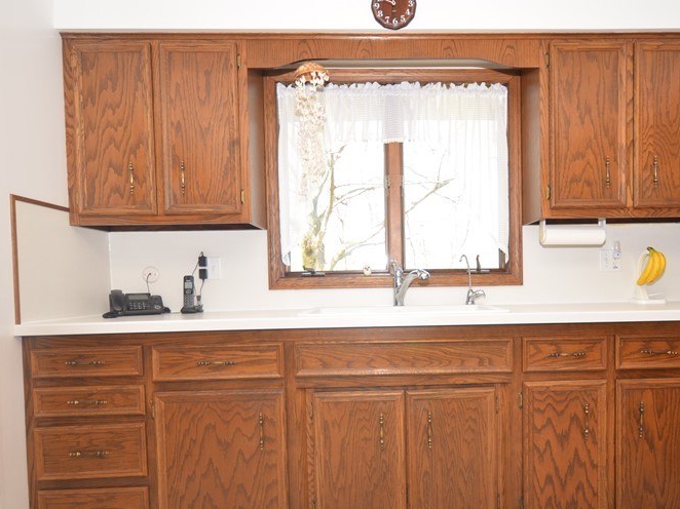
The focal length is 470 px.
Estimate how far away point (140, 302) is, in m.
2.064
